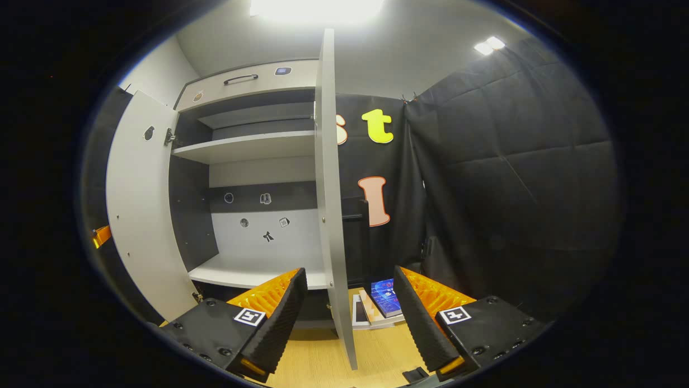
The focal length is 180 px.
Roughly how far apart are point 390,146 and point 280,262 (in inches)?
37.43

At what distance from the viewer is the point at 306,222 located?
0.71m

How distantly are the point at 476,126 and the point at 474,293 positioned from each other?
91.1 cm

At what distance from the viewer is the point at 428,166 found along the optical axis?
953 mm

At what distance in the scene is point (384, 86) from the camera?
3.626 ft

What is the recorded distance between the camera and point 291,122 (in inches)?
26.44

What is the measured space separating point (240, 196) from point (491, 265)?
113.5cm

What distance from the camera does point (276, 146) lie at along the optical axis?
485mm

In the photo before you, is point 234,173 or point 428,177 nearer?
point 234,173

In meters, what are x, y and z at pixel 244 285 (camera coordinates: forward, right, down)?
(0.422, -0.310, 0.317)

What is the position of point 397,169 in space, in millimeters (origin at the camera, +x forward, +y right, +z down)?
(1072, 329, -169)

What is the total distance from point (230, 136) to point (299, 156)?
1.097 feet

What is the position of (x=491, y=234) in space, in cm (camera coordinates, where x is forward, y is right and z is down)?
(54.7, 61.1, 19.0)

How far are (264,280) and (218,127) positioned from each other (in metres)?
0.70

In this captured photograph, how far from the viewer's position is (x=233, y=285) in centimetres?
41.7

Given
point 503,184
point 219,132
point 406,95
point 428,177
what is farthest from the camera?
point 406,95

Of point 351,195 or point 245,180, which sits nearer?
point 245,180

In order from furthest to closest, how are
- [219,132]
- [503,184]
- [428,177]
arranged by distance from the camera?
[428,177] → [219,132] → [503,184]

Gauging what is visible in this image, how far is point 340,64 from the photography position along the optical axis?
106.3 centimetres

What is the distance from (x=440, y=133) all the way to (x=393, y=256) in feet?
2.90

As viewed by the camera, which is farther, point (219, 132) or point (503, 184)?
point (219, 132)

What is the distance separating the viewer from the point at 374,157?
103.8cm

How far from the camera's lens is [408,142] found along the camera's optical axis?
108.2 cm
